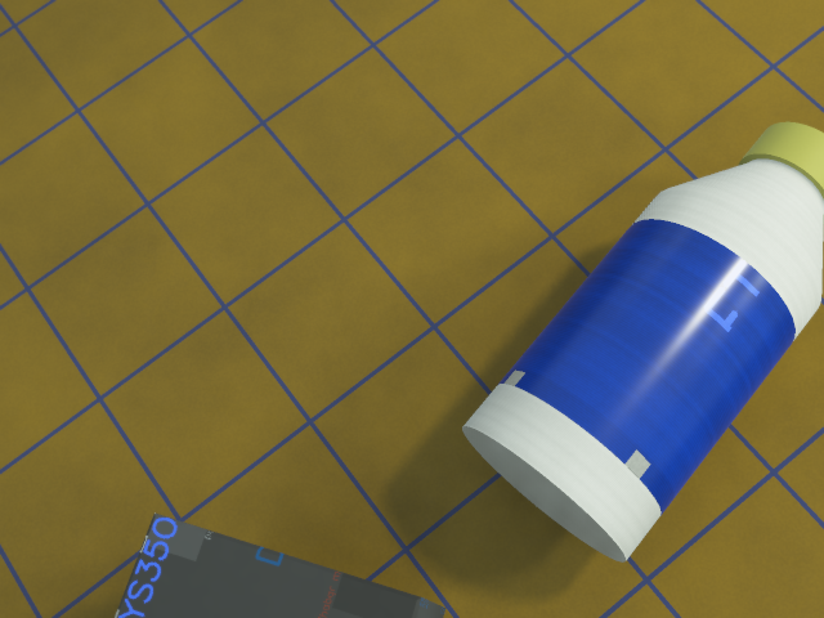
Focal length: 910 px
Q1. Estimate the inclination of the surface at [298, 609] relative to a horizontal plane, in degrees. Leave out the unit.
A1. 0

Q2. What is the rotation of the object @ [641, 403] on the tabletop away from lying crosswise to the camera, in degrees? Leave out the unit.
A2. 49

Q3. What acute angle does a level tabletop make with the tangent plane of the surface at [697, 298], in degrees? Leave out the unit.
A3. 2

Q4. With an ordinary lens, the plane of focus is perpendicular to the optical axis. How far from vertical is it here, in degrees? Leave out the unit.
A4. 70

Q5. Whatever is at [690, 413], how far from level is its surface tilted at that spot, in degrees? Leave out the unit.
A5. 40

